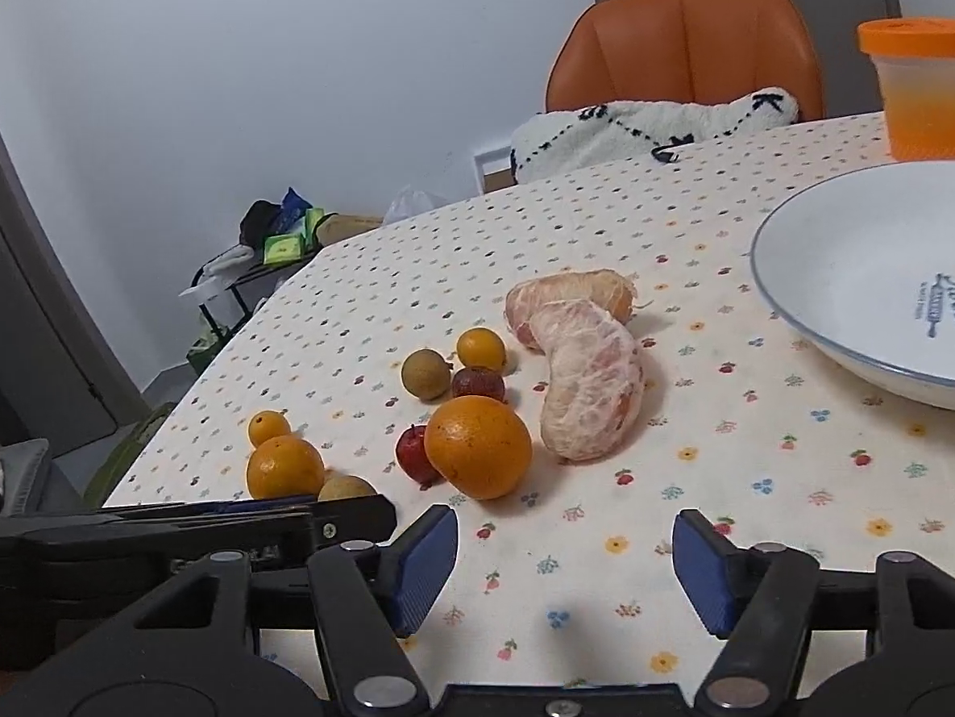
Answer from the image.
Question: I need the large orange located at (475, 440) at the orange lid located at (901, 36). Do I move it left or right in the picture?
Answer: Right

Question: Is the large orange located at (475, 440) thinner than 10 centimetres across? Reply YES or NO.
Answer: YES

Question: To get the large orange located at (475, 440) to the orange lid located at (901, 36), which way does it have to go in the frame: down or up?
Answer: Up

